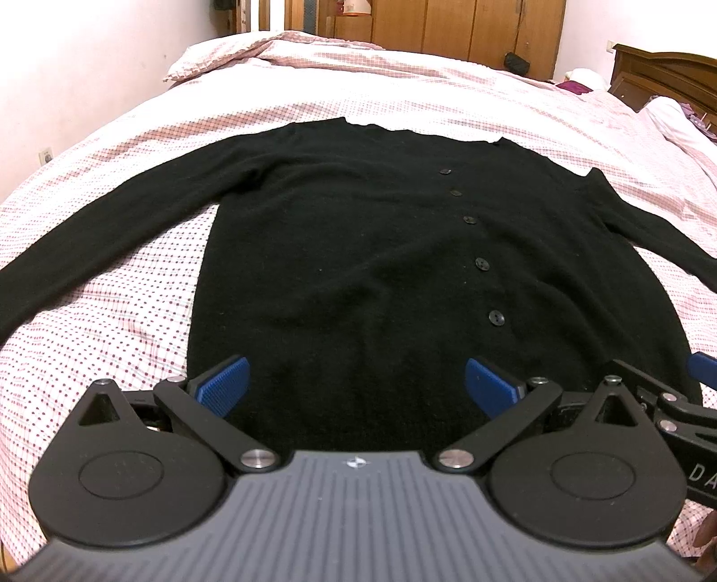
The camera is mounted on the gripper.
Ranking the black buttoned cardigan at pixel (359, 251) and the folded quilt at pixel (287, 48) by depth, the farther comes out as the folded quilt.
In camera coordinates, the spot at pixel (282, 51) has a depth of 91.2 cm.
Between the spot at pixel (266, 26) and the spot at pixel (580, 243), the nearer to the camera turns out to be the spot at pixel (580, 243).
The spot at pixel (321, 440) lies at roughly 15.6 cm from the camera.
